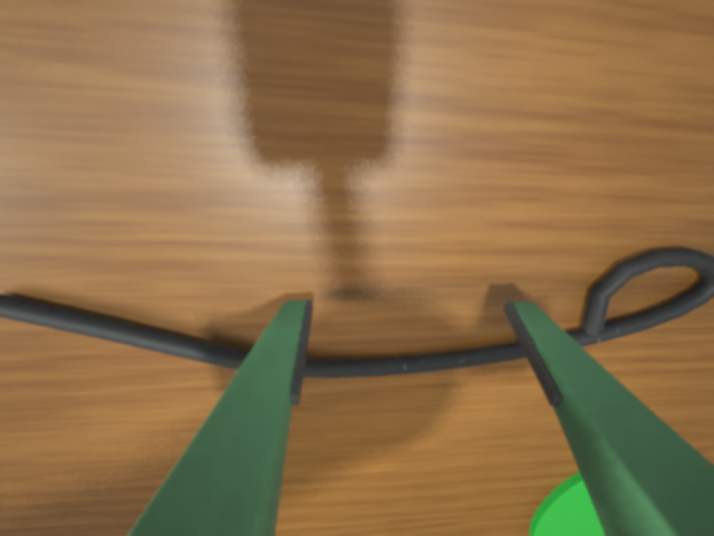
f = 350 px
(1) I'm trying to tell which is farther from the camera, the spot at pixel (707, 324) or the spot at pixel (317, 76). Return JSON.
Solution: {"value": "spot at pixel (707, 324)"}
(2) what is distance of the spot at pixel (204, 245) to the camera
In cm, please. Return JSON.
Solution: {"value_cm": 10.7}
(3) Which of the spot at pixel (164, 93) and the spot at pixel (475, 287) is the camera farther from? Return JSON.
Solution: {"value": "spot at pixel (475, 287)"}
